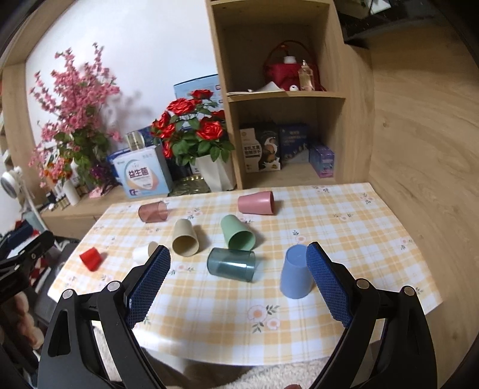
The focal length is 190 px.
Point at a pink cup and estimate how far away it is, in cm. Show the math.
Pixel: (257, 203)
Edge pixels: (255, 193), (256, 214)
Span in the image = √((256 - 255)² + (214 - 193)²) = 21 px
Actual span ≈ 6.6 cm
Distance = focal length × actual span / span in the image = 190 × 6.6 / 21 = 59.7 cm
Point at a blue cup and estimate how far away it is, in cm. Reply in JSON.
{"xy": [296, 272], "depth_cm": 28.5}
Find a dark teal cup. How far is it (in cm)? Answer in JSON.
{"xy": [232, 265], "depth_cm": 35.9}
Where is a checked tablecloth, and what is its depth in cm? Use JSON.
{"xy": [344, 221], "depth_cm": 48.0}
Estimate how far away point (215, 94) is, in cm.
77.3
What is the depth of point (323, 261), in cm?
8.9
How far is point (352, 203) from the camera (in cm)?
54.7
